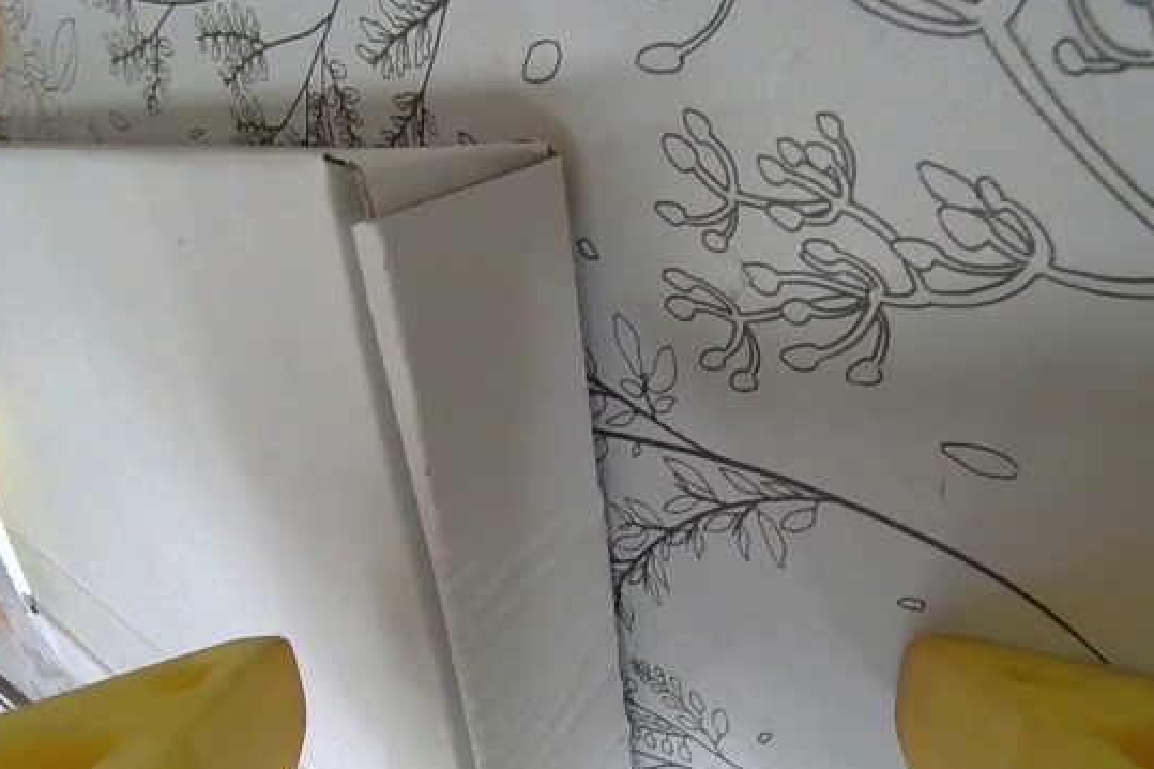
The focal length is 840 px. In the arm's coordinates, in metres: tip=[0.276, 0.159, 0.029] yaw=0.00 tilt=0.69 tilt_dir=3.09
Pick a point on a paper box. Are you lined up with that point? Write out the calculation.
Paper box: at (268, 388)
Going straight down, the gripper lands at: (701, 584)
Offset right in the image ≈ -0.039 m
Offset up in the image ≈ 0.029 m
Image right, in the arm's axes = (cos(yaw), sin(yaw)) = (cos(0.00), sin(0.00)) = (1.000, 0.000)
Image up, in the arm's axes = (-sin(yaw), cos(yaw)) = (0.000, 1.000)
Move = offset right × image right + offset up × image up = -0.039 × (1.000, 0.000) + 0.029 × (0.000, 1.000) = (-0.039, 0.029) m
Target = tip + move = (0.276, 0.159) + (-0.039, 0.029) = (0.237, 0.188) m
Distance to move = √((-0.039)² + 0.029²) = 0.049 m
Lined up (within 0.02 m)? 0.049 ≥ 0.02, so no
